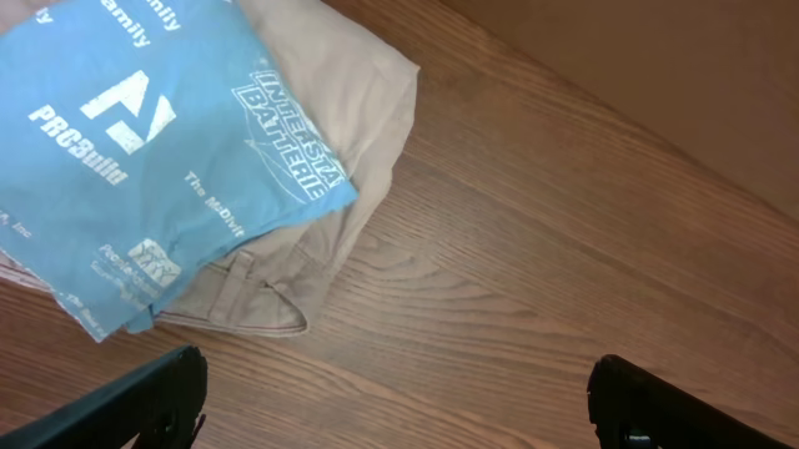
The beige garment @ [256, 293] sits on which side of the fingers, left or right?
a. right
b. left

b

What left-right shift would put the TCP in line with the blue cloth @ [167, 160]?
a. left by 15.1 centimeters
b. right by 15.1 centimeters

a

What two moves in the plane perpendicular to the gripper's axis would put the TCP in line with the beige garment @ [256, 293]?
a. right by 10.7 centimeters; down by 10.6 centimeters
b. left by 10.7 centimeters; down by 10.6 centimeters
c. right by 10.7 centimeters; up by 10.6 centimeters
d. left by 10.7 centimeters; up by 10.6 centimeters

b

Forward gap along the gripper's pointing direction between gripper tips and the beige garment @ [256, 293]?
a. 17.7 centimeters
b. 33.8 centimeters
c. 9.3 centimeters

a

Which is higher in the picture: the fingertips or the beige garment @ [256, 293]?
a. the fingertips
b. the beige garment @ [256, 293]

b

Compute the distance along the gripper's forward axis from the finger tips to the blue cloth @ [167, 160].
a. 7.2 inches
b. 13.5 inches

a

